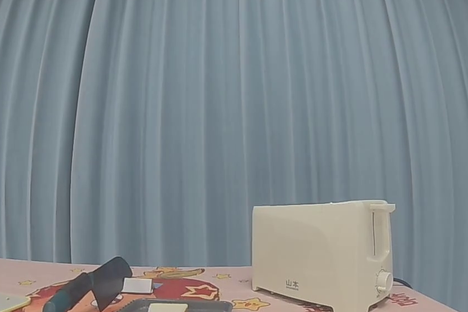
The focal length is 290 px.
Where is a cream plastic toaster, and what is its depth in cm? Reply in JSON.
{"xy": [327, 255], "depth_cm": 39.5}
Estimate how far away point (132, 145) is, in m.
1.298
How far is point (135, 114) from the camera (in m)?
1.309
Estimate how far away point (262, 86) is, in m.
1.289
